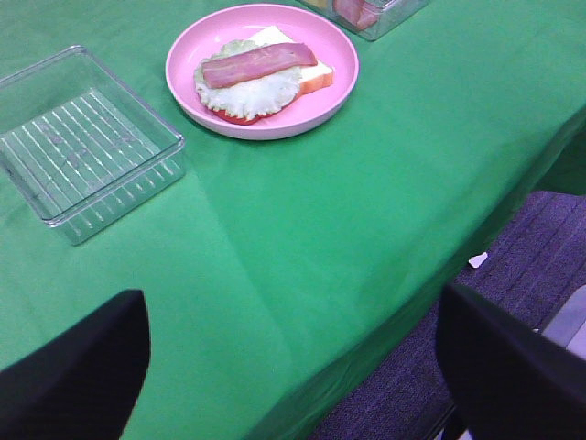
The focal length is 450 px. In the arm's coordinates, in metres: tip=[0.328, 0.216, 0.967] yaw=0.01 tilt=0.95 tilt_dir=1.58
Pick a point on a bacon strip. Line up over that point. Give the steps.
Bacon strip: at (257, 63)
Spot straight below the gripper: (281, 432)
Offset right in the picture ≈ -0.029 m
Offset up in the picture ≈ 0.355 m
Picture right, in the arm's axes = (cos(yaw), sin(yaw)) = (cos(0.01), sin(0.01)) = (1.000, 0.010)
Picture up, in the arm's axes = (-sin(yaw), cos(yaw)) = (-0.010, 1.000)
Move = offset right × picture right + offset up × picture up = -0.029 × (1.000, 0.010) + 0.355 × (-0.010, 1.000) = (-0.033, 0.355) m
Target = tip + move = (0.328, 0.216) + (-0.033, 0.355) = (0.295, 0.571) m
Length of the move = √((-0.033)² + 0.355²) = 0.357 m
Already lined up (within 0.02 m)? 0.357 ≥ 0.02, so no
